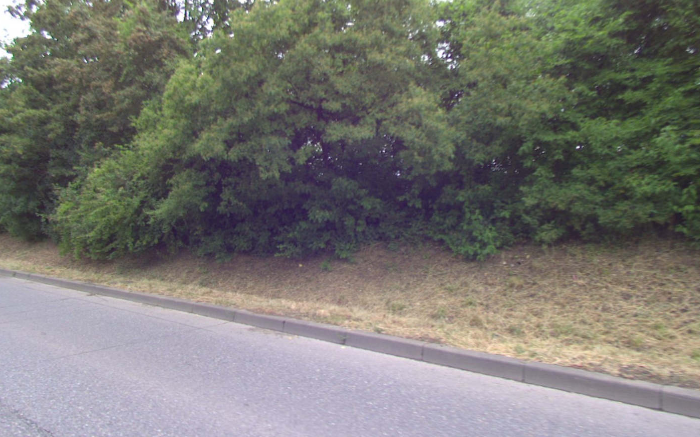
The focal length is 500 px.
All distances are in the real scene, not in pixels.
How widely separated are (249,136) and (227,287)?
2967 millimetres

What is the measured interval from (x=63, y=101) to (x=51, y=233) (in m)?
4.44

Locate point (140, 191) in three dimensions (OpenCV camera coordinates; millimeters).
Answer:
(-5006, -620, 11525)

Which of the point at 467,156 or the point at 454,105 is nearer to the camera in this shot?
the point at 454,105

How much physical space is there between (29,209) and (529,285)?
16.3 m

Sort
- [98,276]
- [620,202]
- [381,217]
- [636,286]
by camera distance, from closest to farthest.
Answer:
1. [636,286]
2. [620,202]
3. [381,217]
4. [98,276]

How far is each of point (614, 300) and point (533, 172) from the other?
8.35 ft

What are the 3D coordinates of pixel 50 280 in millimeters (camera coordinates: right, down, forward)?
(-6809, 1382, 10884)

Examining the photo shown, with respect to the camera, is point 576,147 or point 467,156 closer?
point 576,147

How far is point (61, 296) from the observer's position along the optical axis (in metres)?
9.21

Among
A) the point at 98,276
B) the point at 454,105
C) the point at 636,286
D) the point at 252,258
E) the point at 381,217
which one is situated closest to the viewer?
the point at 636,286

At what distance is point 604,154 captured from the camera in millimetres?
7050

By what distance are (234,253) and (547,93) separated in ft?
22.6

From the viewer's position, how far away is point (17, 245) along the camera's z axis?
60.8ft

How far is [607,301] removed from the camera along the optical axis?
6.12m

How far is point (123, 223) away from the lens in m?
11.2

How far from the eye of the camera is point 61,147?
16.5 m

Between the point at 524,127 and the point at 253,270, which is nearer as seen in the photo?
the point at 524,127

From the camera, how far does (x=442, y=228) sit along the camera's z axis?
843cm

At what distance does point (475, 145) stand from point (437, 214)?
2142 mm

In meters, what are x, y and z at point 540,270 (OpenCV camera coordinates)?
(2.57, 0.68, 6.96)

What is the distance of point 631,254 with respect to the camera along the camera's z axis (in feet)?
21.7

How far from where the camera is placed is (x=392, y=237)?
29.6ft
